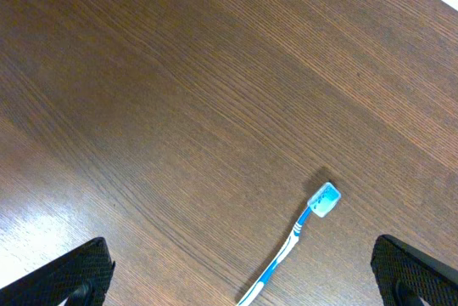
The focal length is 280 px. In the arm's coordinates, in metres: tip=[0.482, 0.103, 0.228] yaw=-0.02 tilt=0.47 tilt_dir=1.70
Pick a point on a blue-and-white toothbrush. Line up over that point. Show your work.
Blue-and-white toothbrush: pixel (322, 202)
Spot straight below the gripper: (258, 183)
Error right in the picture ≈ 0.073 m
Error up in the picture ≈ -0.020 m
Picture right, in the arm's axes = (cos(yaw), sin(yaw)) = (cos(-0.02), sin(-0.02)) = (1.000, -0.020)
Picture up, in the arm's axes = (-sin(yaw), cos(yaw)) = (0.020, 1.000)
Move = error right × picture right + error up × picture up = 0.073 × (1.000, -0.020) + (-0.020) × (0.020, 1.000) = (0.073, -0.021) m
New position = tip + move = (0.482, 0.103) + (0.073, -0.021) = (0.555, 0.082) m
Length of the move = √(0.073² + (-0.021)²) = 0.076 m
Lined up to begin with (within 0.02 m)? 0.076 ≥ 0.02, so no
